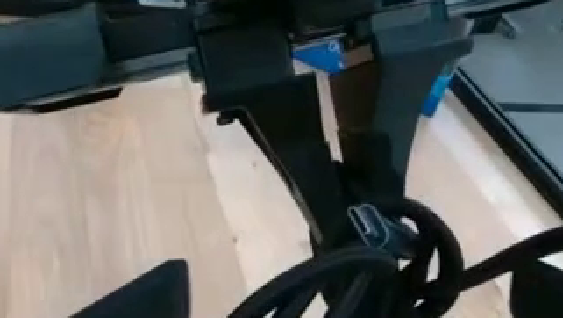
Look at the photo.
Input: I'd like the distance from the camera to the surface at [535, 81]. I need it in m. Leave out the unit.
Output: 2.555
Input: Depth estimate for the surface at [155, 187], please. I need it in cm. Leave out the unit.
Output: 41.0
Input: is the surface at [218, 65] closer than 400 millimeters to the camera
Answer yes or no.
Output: yes
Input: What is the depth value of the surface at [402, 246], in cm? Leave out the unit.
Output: 15.5
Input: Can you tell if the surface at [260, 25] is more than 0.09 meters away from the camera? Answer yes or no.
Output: yes
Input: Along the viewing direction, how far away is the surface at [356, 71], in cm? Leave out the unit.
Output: 17.1
